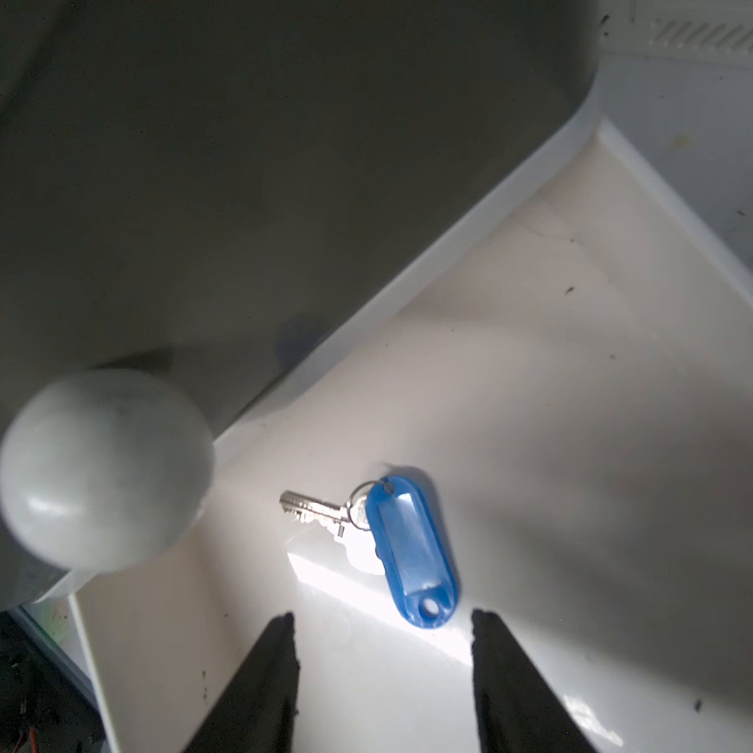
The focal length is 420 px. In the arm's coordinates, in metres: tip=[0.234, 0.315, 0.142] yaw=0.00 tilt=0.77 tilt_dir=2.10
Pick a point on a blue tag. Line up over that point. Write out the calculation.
Blue tag: at (410, 550)
Where the gripper would land: (442, 581)
Error right in the picture ≈ -0.010 m
Error up in the picture ≈ 0.009 m
Picture right, in the arm's axes = (cos(yaw), sin(yaw)) = (cos(0.00), sin(0.00)) = (1.000, 0.000)
Picture up, in the arm's axes = (-sin(yaw), cos(yaw)) = (0.000, 1.000)
Move = error right × picture right + error up × picture up = -0.010 × (1.000, 0.000) + 0.009 × (0.000, 1.000) = (-0.010, 0.009) m
New position = tip + move = (0.234, 0.315) + (-0.010, 0.009) = (0.224, 0.324) m
Distance to move = √((-0.010)² + 0.009²) = 0.013 m
Lined up already (within 0.02 m)? 0.013 < 0.02, so yes
